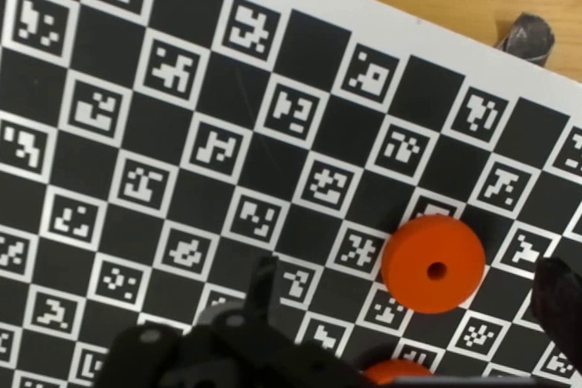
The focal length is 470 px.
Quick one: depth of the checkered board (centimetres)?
16
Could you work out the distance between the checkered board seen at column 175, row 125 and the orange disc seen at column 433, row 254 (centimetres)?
10
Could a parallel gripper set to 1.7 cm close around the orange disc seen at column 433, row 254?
No.
